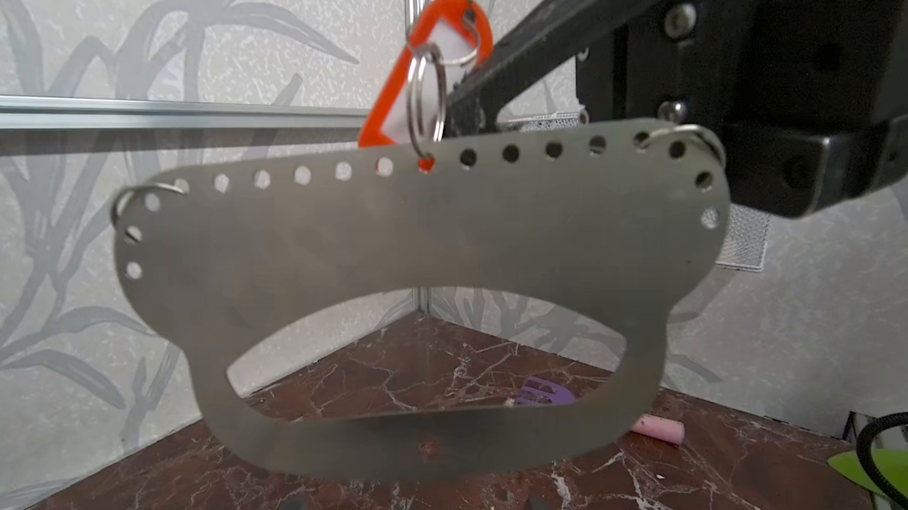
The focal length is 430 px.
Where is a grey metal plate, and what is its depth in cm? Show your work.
Location: (508, 215)
Opposite edges: (167, 338), (699, 281)
Apparent size = √((699 − 167)² + (338 − 281)²) = 535 px
Physical size ≈ 13.4 cm
Depth = focal length × physical size ÷ apparent size = 430 × 13.4 ÷ 535 = 10.8 cm
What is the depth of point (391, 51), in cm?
83.2
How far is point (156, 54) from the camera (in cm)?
53.4
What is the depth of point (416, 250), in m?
0.105
